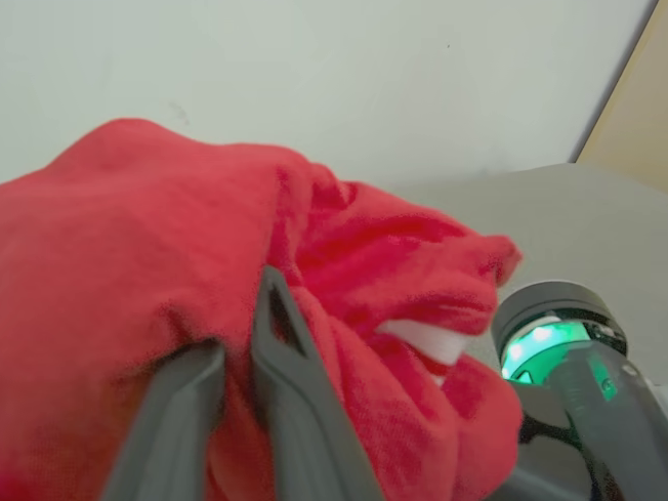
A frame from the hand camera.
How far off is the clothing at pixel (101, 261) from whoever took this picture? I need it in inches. Roughly 3.4 in.
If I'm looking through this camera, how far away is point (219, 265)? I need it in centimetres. 8.9 cm.
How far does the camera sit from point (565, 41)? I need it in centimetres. It's 124.6 cm away.
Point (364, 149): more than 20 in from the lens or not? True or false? True
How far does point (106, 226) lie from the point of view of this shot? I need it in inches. 3.5 in, roughly.
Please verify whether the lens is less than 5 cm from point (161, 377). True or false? False
